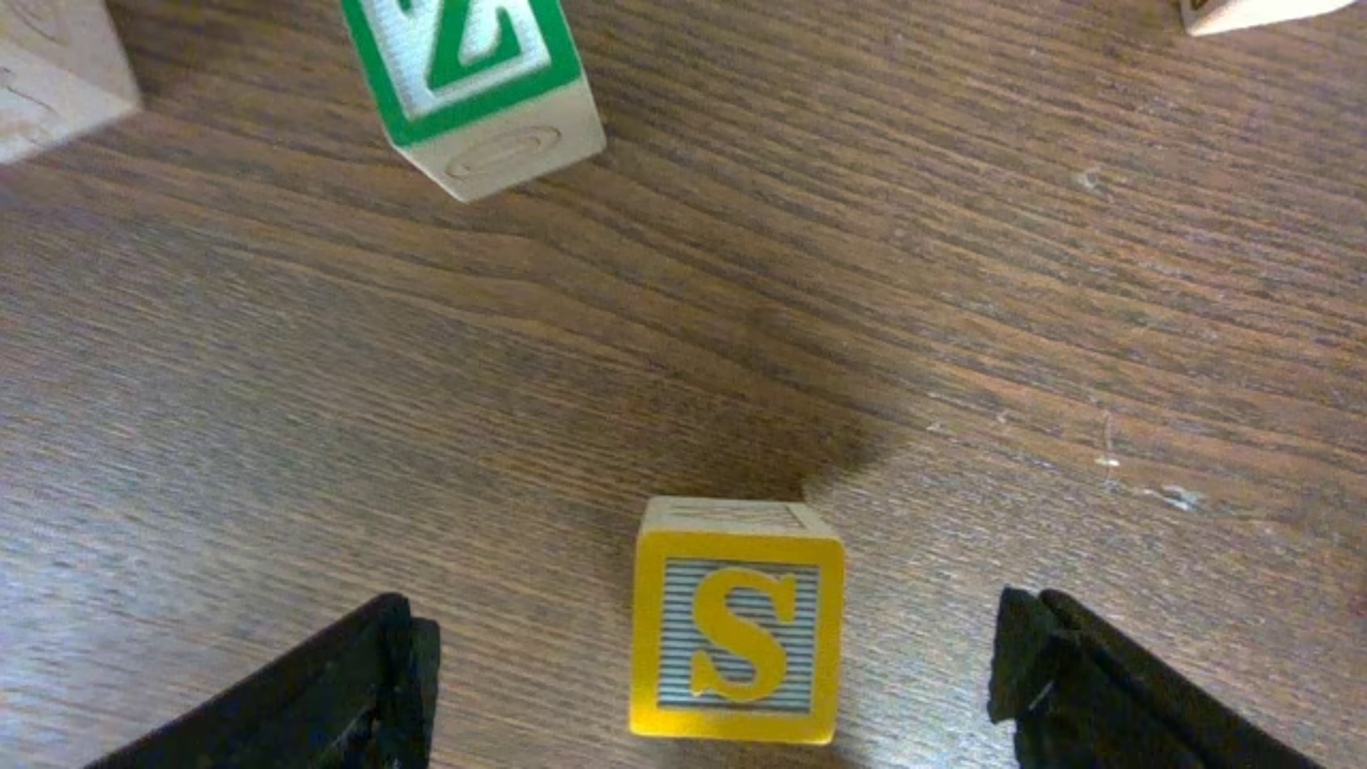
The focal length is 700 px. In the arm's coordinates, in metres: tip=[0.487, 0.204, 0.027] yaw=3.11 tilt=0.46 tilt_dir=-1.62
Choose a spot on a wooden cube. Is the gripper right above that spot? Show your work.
Wooden cube: pixel (69, 88)
Where the gripper would land: (675, 636)
Error right in the picture ≈ -0.106 m
Error up in the picture ≈ 0.087 m
Picture right, in the arm's axes = (cos(yaw), sin(yaw)) = (cos(3.11), sin(3.11)) = (-1.000, 0.032)
Picture up, in the arm's axes = (-sin(yaw), cos(yaw)) = (-0.032, -1.000)
Move = error right * picture right + error up * picture up = -0.106 * (-1.000, 0.032) + 0.087 * (-0.032, -1.000) = (0.103, -0.090) m
Goal = tip + move = (0.487, 0.204) + (0.103, -0.090) = (0.590, 0.114) m
Length of the move = sqrt(0.103^2 + (-0.090)^2) = 0.137 m
Lined up (within 0.02 m)? 0.137 >= 0.02, so no
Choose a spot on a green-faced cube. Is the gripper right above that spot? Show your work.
Green-faced cube: pixel (466, 60)
Where the gripper would land: (675, 636)
Error right in the picture ≈ -0.029 m
Error up in the picture ≈ 0.079 m
Picture right, in the arm's axes = (cos(yaw), sin(yaw)) = (cos(3.11), sin(3.11)) = (-1.000, 0.032)
Picture up, in the arm's axes = (-sin(yaw), cos(yaw)) = (-0.032, -1.000)
Move = error right * picture right + error up * picture up = -0.029 * (-1.000, 0.032) + 0.079 * (-0.032, -1.000) = (0.026, -0.080) m
Goal = tip + move = (0.487, 0.204) + (0.026, -0.080) = (0.513, 0.124) m
Length of the move = sqrt(0.026^2 + (-0.080)^2) = 0.084 m
Lined up (within 0.02 m)? 0.084 >= 0.02, so no
